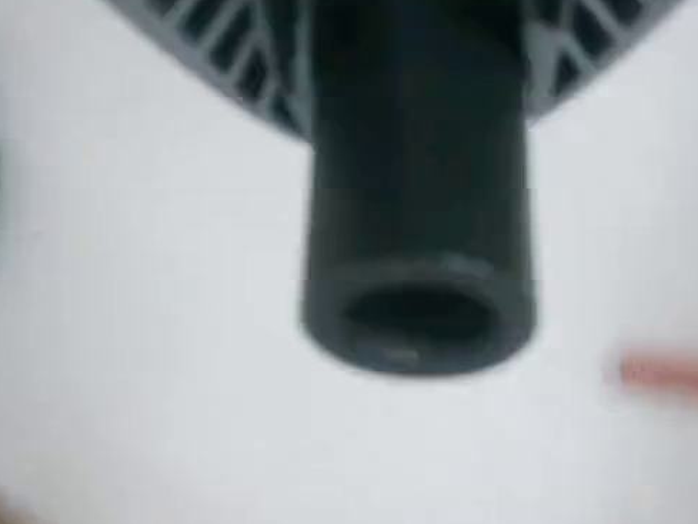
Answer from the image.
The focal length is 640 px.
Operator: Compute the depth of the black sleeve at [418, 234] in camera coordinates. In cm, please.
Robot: about 9.5 cm
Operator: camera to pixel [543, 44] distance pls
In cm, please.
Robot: about 10.5 cm
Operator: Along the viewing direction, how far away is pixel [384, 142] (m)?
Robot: about 0.102 m
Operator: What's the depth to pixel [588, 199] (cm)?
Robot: about 33.1 cm
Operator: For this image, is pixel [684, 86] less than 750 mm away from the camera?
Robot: yep
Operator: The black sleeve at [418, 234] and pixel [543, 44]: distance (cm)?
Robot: about 4.0 cm
